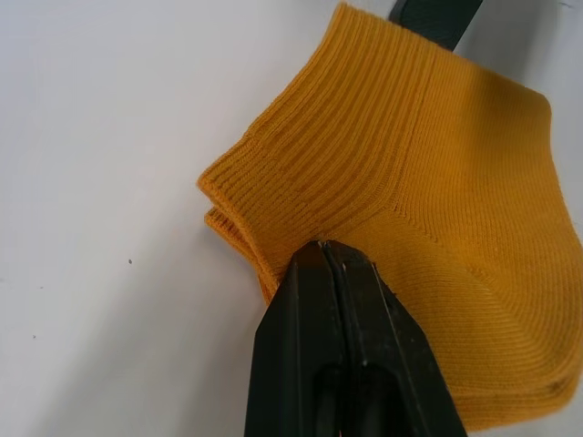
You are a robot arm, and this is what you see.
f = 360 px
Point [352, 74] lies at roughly ten centimetres from the camera.
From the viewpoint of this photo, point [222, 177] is eight centimetres away.
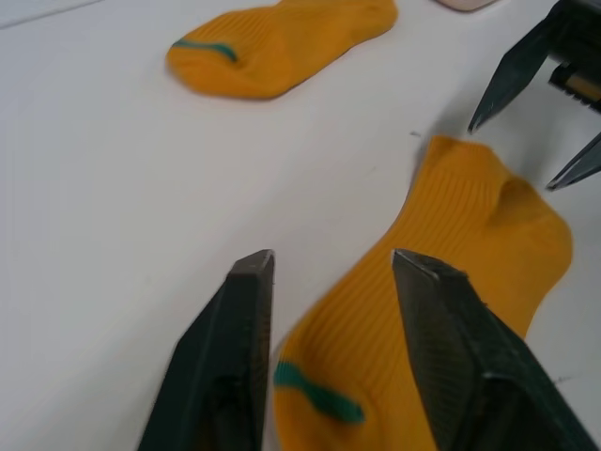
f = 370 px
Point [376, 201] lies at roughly nineteen centimetres from the camera.
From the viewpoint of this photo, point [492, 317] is seven centimetres away.
